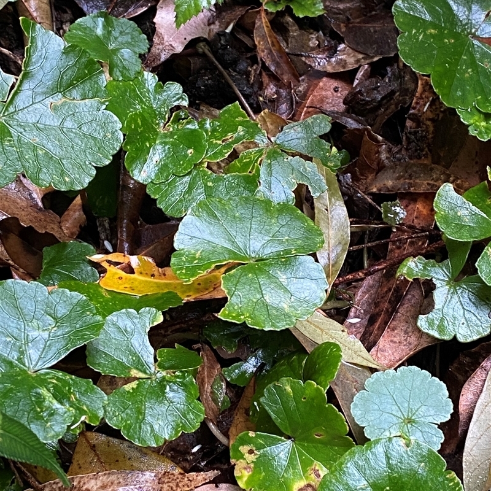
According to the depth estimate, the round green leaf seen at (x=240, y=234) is 39 cm from the camera.
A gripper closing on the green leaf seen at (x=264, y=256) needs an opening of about 8 cm.
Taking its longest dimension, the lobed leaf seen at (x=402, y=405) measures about 5 cm.
